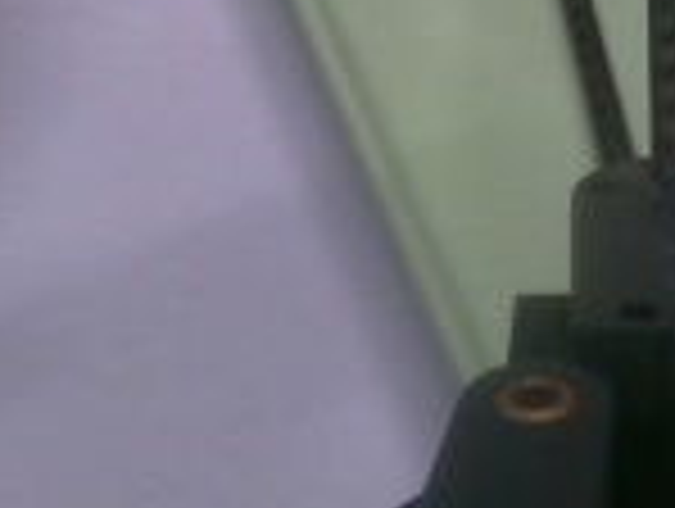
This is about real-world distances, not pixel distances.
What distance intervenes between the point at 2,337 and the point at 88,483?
2.3 centimetres

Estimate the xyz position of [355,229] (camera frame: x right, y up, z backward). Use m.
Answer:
(0.003, 0.004, -0.155)

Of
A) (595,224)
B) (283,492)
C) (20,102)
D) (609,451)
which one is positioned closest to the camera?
(609,451)

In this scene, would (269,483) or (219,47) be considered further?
(219,47)

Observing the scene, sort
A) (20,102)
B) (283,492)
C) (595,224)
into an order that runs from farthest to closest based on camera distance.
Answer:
(20,102)
(283,492)
(595,224)

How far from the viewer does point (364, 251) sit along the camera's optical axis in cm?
15.4

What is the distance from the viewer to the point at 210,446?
0.14 meters

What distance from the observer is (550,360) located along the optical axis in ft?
0.24

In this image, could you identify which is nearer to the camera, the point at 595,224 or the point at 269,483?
the point at 595,224

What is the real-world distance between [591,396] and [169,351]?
8.8 cm

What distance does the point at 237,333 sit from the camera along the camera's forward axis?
5.83 inches

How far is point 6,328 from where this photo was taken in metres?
0.15

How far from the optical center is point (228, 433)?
0.467 ft

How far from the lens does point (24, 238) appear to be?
0.15 metres

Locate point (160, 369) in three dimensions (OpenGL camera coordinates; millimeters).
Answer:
(-23, -15, -146)

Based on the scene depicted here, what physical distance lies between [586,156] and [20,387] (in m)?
0.09

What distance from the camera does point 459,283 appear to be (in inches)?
5.88

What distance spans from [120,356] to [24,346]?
0.039 ft

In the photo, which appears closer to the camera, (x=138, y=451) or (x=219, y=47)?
(x=138, y=451)

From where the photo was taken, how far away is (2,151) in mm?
157

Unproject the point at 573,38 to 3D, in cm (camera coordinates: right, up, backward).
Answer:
(4.1, 3.8, -16.8)
